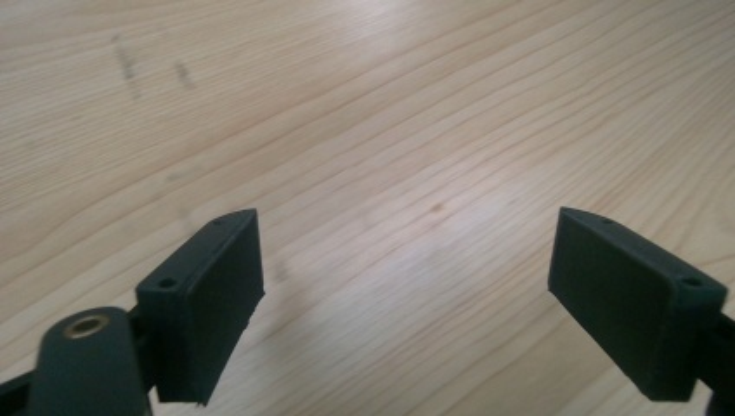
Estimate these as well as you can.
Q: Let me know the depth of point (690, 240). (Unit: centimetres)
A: 14.2
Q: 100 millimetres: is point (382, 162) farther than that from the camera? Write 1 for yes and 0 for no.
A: 1
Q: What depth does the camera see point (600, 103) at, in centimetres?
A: 16.1
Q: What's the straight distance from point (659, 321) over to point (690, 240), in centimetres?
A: 10.2
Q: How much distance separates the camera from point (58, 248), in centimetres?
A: 13.7
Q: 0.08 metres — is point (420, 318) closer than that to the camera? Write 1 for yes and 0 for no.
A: 0
